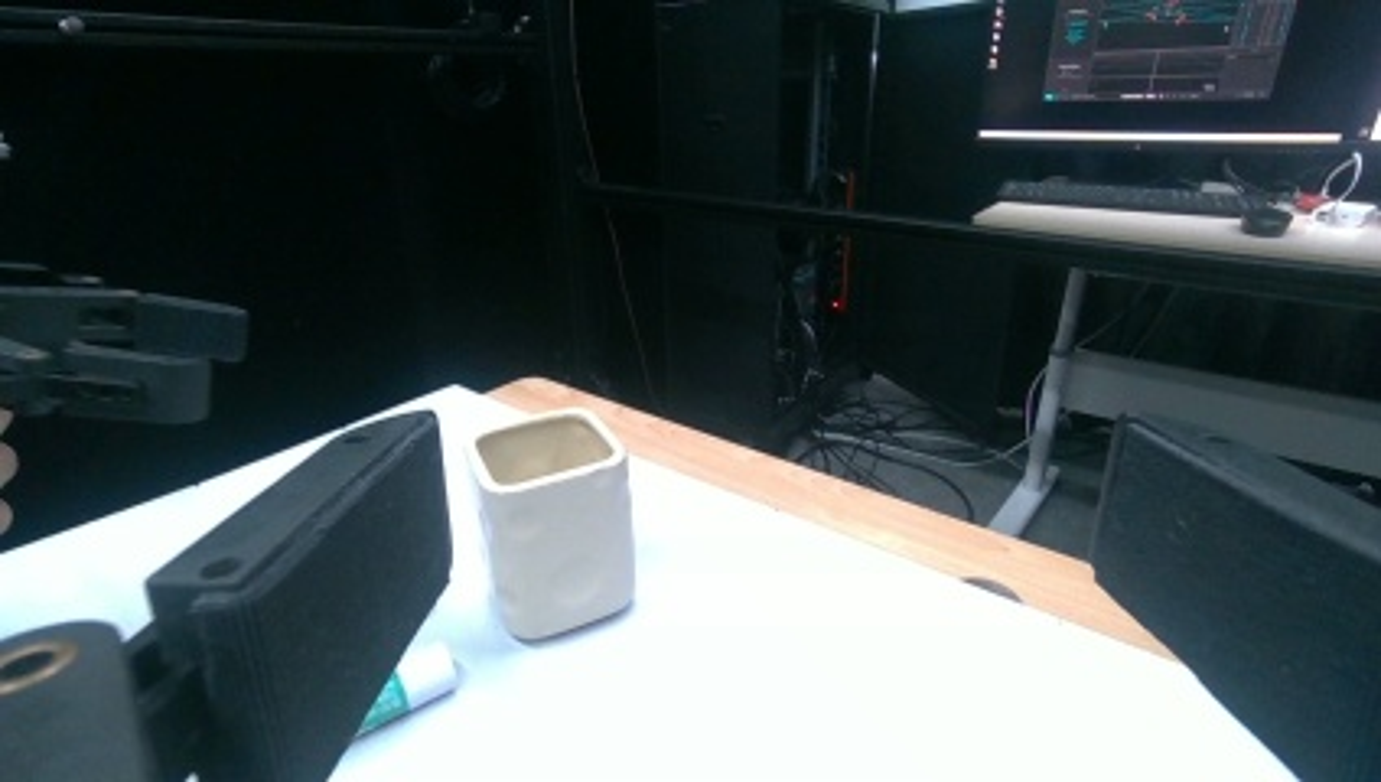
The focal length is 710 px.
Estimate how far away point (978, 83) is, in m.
1.768
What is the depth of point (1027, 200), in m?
1.371
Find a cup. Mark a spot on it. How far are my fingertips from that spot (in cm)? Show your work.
Where the fingertips would meet: pixel (746, 432), depth ≈ 11.2 cm
Cup: pixel (571, 552), depth ≈ 39.0 cm
Ahead = object depth - fingertip depth = 39.0 - 11.2 = 27.8 cm
Right of the fingertips ≈ -7.4 cm
Down from the fingertips ≈ 8.3 cm
Distance = sqrt(ahead^2 + right^2 + down^2) = sqrt(27.8^2 + (-7.4)^2 + 8.3^2) = 29.9 cm
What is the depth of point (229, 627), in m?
0.058
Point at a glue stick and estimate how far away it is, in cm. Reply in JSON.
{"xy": [418, 682], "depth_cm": 36.3}
